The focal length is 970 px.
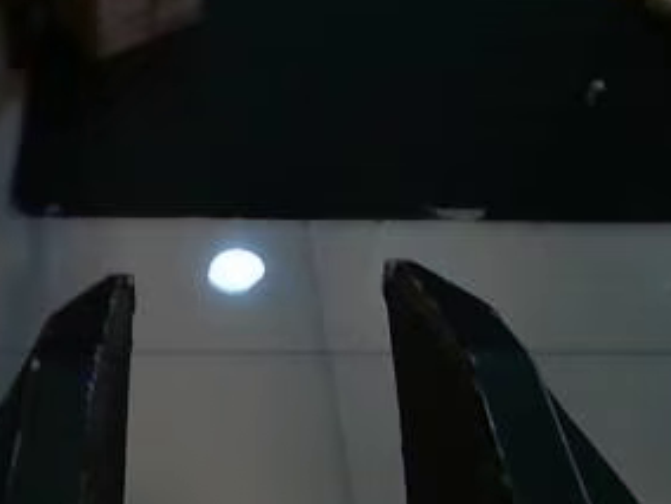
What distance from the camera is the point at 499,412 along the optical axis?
83 mm

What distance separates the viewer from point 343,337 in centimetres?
111.6

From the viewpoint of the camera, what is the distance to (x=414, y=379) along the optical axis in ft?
0.337

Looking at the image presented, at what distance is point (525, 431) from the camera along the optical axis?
0.082 metres

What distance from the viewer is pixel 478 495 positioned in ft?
0.268

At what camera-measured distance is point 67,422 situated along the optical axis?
77 mm

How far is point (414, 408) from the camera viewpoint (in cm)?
10.3
